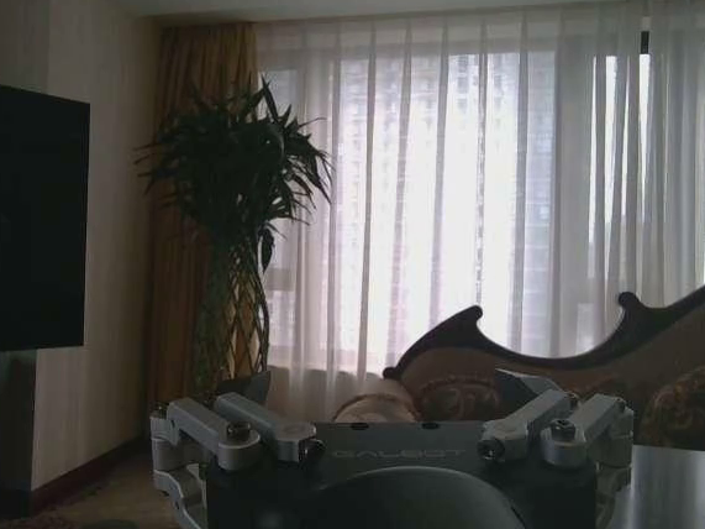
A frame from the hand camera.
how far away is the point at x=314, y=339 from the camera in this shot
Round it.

approx. 100in

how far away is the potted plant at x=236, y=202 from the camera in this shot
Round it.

approx. 71in

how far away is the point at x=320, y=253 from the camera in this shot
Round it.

approx. 99in

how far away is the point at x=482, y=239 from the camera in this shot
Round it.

approx. 93in

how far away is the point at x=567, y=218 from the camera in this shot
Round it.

approx. 90in

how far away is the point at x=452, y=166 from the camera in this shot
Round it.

approx. 94in

